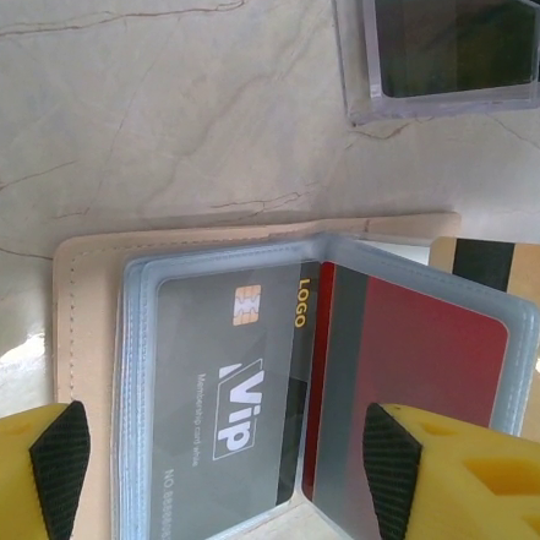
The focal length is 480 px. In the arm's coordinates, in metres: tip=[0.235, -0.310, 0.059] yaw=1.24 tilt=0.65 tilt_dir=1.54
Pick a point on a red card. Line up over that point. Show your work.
Red card: pixel (407, 363)
Where the gripper would land: (142, 357)
Offset right in the image ≈ 0.058 m
Offset up in the image ≈ -0.005 m
Image right, in the arm's axes = (cos(yaw), sin(yaw)) = (cos(1.24), sin(1.24)) = (0.325, 0.946)
Image up, in the arm's axes = (-sin(yaw), cos(yaw)) = (-0.946, 0.325)
Move = offset right · image right + offset up · image up = 0.058 · (0.325, 0.946) + (-0.005) · (-0.946, 0.325) = (0.024, 0.053) m
Goal = tip + move = (0.235, -0.310) + (0.024, 0.053) = (0.259, -0.257) m
Distance to move = √(0.024² + 0.053²) = 0.058 m
Lined up already (within 0.02 m)? 0.058 ≥ 0.02, so no
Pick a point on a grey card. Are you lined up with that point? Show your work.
Grey card: pixel (217, 381)
Where the gripper would land: (142, 357)
Offset right in the image ≈ 0.020 m
Offset up in the image ≈ -0.013 m
Image right, in the arm's axes = (cos(yaw), sin(yaw)) = (cos(1.24), sin(1.24)) = (0.325, 0.946)
Image up, in the arm's axes = (-sin(yaw), cos(yaw)) = (-0.946, 0.325)
Move = offset right · image right + offset up · image up = 0.020 · (0.325, 0.946) + (-0.013) · (-0.946, 0.325) = (0.019, 0.015) m
Goal = tip + move = (0.235, -0.310) + (0.019, 0.015) = (0.254, -0.295) m
Distance to move = √(0.019² + 0.015²) = 0.024 m
Lined up (within 0.02 m)? 0.024 ≥ 0.02, so no
